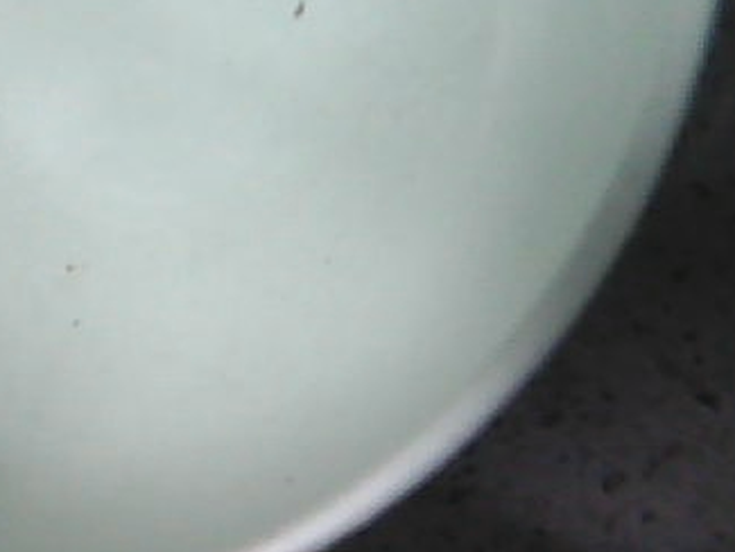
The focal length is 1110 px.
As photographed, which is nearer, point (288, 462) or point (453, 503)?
point (288, 462)

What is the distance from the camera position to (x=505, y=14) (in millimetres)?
126

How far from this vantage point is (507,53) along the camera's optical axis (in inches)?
4.95

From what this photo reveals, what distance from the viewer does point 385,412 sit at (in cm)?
10.6

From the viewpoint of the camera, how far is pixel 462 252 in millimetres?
121

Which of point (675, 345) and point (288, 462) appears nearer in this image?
point (288, 462)

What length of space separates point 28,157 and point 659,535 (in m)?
0.094

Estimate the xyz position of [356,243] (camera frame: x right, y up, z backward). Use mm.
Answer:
(-1, 4, -135)

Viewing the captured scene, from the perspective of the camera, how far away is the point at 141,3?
14.8cm

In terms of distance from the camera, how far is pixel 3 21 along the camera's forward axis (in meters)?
0.149

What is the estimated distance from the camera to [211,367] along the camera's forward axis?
13.0 cm

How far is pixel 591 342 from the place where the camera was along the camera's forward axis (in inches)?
5.69

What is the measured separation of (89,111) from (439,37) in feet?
0.156

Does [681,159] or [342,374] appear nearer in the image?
[342,374]

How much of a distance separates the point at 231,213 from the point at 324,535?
0.201 ft

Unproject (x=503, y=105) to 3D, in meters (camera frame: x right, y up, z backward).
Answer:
(0.014, 0.018, -0.125)

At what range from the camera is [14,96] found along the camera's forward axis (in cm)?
14.8

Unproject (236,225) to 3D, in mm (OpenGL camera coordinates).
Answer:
(-17, 7, -142)

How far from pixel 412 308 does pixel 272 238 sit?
2.6cm
